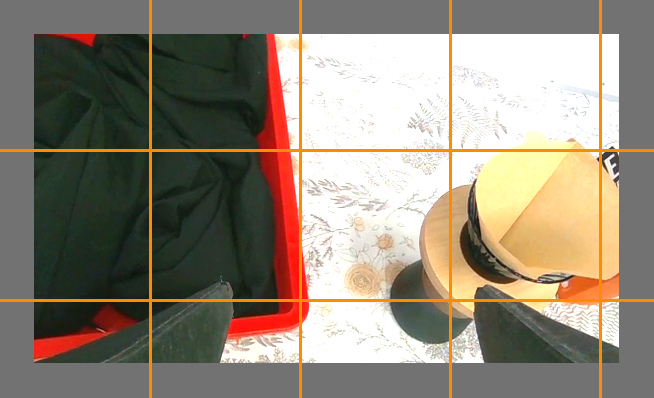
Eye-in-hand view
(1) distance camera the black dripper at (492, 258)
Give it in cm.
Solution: 27.4 centimeters
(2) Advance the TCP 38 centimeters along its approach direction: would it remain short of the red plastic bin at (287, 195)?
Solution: No
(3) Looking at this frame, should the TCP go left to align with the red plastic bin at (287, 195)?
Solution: Yes
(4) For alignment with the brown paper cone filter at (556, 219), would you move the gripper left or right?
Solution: Right
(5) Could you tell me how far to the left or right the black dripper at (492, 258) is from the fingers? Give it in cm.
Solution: 8.8 centimeters right
